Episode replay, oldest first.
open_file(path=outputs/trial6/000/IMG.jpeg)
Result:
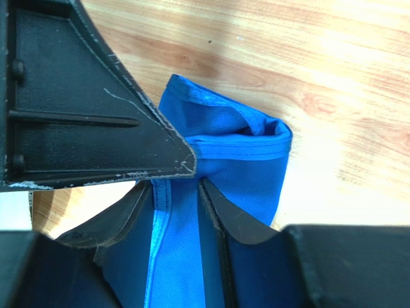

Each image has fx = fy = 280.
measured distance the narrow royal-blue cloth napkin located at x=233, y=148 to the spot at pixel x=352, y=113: 0.071 meters.
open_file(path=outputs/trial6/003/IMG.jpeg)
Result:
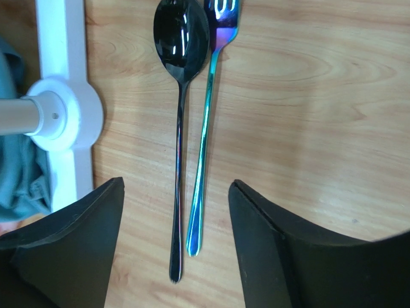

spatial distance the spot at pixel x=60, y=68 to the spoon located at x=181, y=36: 0.095 meters.
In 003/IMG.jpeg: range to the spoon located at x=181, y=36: 0.169 meters.
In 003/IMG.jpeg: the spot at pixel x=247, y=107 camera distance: 0.187 meters.
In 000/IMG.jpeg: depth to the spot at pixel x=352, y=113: 0.158 meters.
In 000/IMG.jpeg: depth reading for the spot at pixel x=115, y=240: 0.065 meters.
